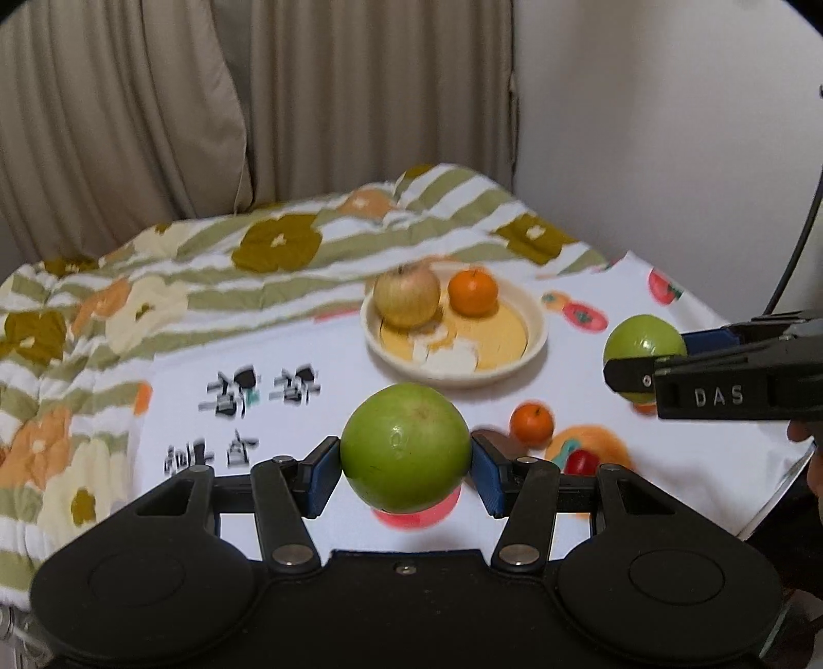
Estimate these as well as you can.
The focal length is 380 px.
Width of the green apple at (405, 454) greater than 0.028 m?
yep
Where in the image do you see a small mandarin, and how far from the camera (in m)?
(531, 423), 0.300 m
